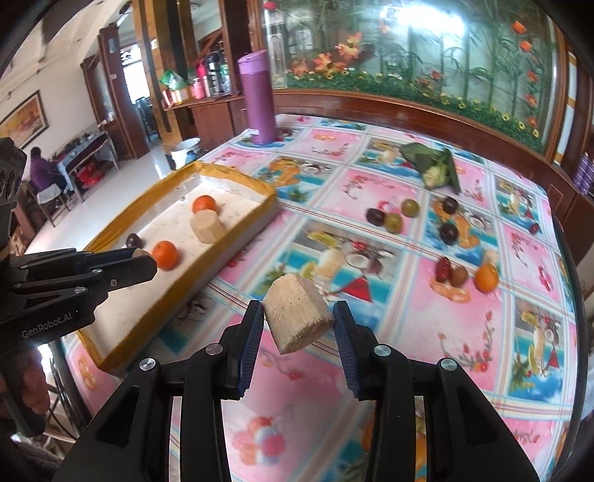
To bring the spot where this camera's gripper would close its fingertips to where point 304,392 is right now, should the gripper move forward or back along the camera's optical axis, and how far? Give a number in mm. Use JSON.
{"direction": "forward", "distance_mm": 24}

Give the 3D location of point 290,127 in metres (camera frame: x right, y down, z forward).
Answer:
(-0.012, -0.306, 0.527)

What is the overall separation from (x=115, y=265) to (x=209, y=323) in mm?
112

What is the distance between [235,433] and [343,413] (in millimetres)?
86

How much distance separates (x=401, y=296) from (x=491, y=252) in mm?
143

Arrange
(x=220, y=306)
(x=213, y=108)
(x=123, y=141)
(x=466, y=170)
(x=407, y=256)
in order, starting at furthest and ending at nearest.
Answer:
(x=123, y=141) → (x=213, y=108) → (x=466, y=170) → (x=407, y=256) → (x=220, y=306)

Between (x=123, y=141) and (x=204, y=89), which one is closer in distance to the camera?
(x=204, y=89)

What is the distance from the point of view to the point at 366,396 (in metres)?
0.065

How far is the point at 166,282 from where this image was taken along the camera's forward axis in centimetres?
23.3

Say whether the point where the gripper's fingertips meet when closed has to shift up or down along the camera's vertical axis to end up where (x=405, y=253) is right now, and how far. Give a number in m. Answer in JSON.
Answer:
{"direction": "up", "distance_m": 0.030}

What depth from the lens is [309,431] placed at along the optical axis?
0.130 metres

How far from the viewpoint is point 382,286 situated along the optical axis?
213 millimetres

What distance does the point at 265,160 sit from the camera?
0.416 m

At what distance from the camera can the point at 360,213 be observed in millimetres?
289

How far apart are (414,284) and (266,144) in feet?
1.396

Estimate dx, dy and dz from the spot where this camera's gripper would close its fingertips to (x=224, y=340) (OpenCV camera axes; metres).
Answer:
(-0.030, 0.002, -0.044)

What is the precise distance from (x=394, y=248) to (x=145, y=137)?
4078 millimetres

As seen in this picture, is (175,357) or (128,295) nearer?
(175,357)

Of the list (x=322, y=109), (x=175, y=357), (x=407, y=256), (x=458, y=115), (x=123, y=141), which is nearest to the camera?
(x=175, y=357)

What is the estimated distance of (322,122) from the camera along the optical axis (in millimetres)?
513

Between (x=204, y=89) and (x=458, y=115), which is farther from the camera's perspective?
(x=204, y=89)

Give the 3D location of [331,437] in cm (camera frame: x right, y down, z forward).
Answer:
(2.7, 14.2, 12.5)

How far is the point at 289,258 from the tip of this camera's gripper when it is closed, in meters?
0.122

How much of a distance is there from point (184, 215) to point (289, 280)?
0.267 meters

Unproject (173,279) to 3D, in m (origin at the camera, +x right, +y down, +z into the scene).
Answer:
(-0.141, 0.037, 0.236)

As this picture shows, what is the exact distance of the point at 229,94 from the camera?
1.283 m

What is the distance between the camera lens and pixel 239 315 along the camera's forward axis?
0.205m
